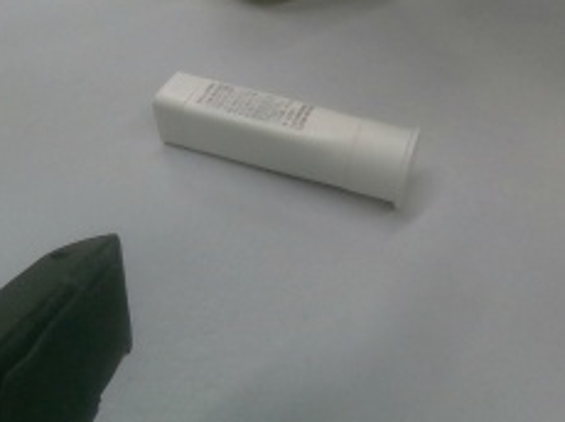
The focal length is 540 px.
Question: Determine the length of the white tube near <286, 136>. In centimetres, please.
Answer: It comes to about 8.9 cm.

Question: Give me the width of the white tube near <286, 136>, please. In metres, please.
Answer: Somewhere near 0.024 m.

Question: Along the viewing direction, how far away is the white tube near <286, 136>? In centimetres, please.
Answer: Around 17.1 cm.

